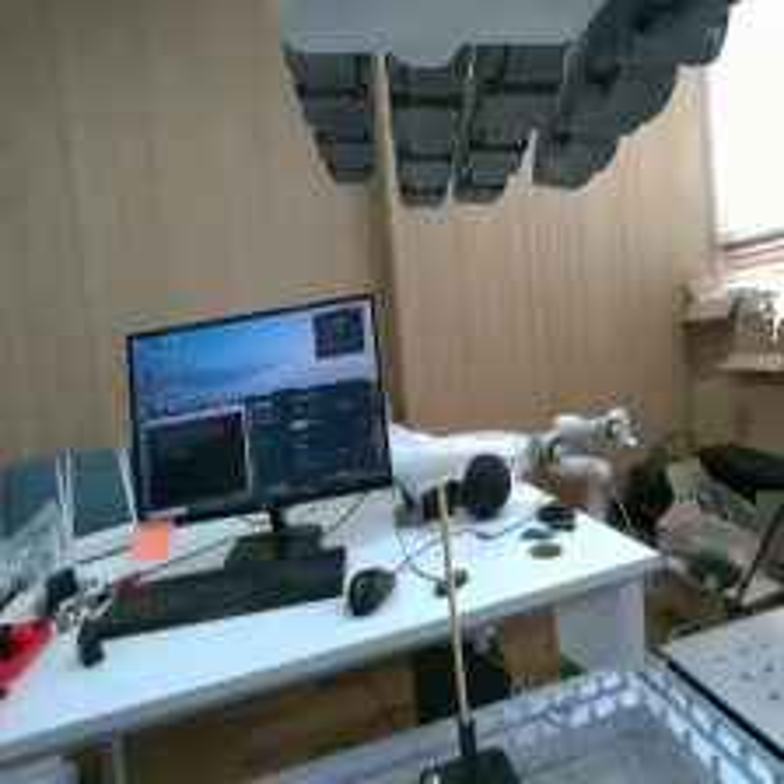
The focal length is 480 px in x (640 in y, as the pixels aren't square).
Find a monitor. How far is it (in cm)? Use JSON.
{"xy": [278, 411], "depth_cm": 104.0}
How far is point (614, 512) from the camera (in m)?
2.966
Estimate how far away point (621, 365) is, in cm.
301.4
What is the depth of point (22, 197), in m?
2.589
